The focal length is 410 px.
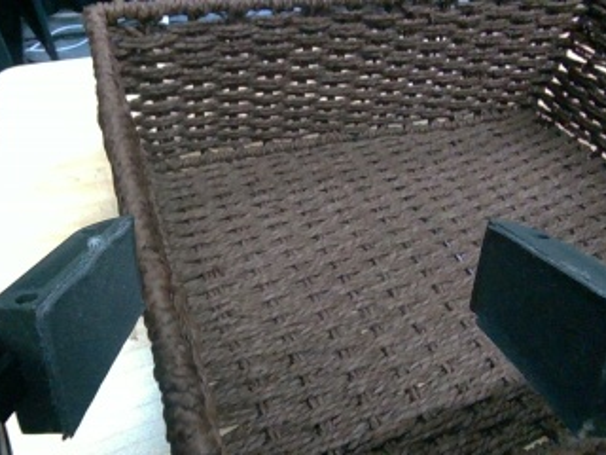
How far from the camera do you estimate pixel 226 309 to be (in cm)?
22.9

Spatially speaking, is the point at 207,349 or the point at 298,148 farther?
the point at 298,148

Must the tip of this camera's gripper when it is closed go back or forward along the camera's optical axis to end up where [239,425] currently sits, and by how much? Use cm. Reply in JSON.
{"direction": "forward", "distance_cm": 7.9}

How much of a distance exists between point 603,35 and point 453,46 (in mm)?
123

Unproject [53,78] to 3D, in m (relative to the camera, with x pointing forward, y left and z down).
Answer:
(0.380, 0.245, -0.146)

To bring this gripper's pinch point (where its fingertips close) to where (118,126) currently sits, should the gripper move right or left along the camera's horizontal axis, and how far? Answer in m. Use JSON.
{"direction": "left", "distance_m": 0.073}

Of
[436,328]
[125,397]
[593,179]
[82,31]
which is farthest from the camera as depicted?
[82,31]

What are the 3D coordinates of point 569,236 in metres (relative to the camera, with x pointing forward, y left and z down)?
(0.304, -0.186, 0.006)

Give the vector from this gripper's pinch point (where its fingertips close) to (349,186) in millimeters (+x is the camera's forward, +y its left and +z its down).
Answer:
(198, -33, -37)

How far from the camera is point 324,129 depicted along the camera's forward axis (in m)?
0.338

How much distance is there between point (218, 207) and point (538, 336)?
0.739 feet

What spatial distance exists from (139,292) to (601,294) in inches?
3.58

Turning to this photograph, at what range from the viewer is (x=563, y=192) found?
1.097ft

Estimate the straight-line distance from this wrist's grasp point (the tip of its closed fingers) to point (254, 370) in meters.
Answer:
0.120

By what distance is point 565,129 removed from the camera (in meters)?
0.388

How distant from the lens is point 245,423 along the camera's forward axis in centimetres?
19.3

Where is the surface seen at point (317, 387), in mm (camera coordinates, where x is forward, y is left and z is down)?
(209, -7, 81)

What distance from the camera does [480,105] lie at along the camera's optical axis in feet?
1.258

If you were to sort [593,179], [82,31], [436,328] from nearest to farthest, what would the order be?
[436,328] < [593,179] < [82,31]

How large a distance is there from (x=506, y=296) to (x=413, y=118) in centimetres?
29.9

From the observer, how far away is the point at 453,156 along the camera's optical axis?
1.149ft

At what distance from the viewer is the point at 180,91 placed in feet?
0.860

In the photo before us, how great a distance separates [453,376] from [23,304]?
0.214 metres

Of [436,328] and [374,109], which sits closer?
[436,328]

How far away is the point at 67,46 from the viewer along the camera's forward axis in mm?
1639

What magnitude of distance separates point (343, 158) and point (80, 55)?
5.599 feet

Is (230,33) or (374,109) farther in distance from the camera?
(374,109)
